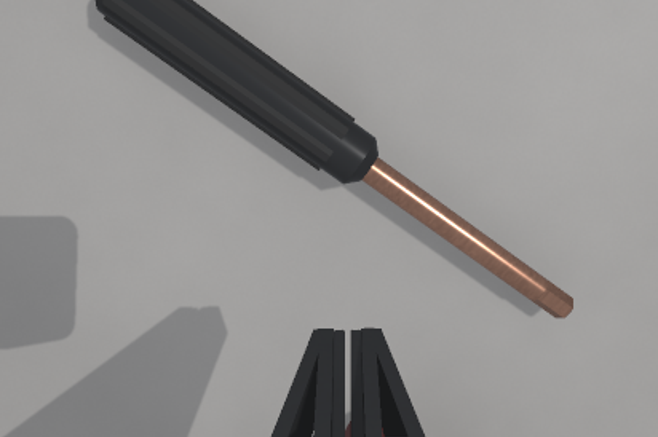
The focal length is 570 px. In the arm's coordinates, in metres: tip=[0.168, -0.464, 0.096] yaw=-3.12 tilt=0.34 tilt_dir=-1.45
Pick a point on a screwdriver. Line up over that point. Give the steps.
Screwdriver: pixel (289, 110)
Where the gripper would land: (356, 230)
Error right in the picture ≈ -0.015 m
Error up in the picture ≈ 0.033 m
Picture right, in the arm's axes = (cos(yaw), sin(yaw)) = (cos(-3.12), sin(-3.12)) = (-1.000, -0.022)
Picture up, in the arm's axes = (-sin(yaw), cos(yaw)) = (0.022, -1.000)
Move = error right * picture right + error up * picture up = -0.015 * (-1.000, -0.022) + 0.033 * (0.022, -1.000) = (0.016, -0.033) m
New position = tip + move = (0.168, -0.464) + (0.016, -0.033) = (0.184, -0.497) m
Distance to move = sqrt(0.016^2 + (-0.033)^2) = 0.037 m
Lined up to begin with (within 0.02 m)? 0.037 >= 0.02, so no
